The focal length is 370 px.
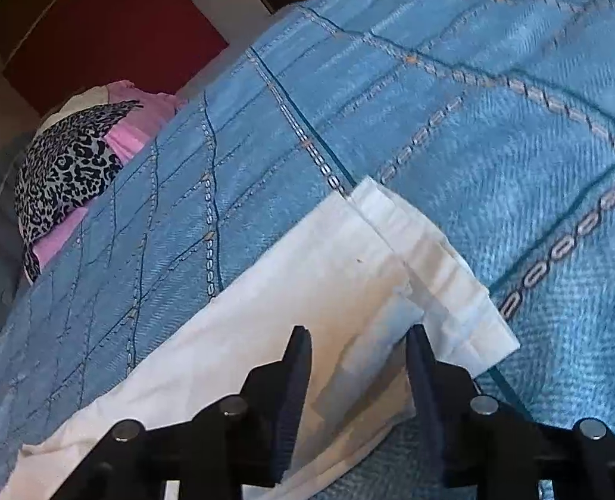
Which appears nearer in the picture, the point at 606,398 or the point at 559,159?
the point at 606,398

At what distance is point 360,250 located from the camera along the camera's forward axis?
0.179 meters

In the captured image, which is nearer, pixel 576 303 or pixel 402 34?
pixel 576 303

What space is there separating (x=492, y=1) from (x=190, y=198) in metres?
0.424

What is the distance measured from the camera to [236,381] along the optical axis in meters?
0.186

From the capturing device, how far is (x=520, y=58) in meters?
0.208

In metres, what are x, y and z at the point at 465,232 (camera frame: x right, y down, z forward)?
(0.072, -0.008, 0.156)

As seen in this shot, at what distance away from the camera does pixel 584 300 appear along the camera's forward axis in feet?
0.351

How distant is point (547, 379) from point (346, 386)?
0.258 feet

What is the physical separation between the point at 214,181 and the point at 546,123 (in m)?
0.364

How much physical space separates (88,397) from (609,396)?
460mm

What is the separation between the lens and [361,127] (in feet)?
0.956

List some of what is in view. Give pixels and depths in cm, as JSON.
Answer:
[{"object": "pants", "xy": [363, 278], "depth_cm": 16.8}]

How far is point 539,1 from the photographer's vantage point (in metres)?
0.229

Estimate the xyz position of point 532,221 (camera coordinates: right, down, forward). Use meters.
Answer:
(0.097, -0.012, 0.137)

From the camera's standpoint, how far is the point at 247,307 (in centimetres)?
21.1

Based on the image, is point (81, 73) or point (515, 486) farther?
point (81, 73)

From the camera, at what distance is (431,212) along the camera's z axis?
176 mm
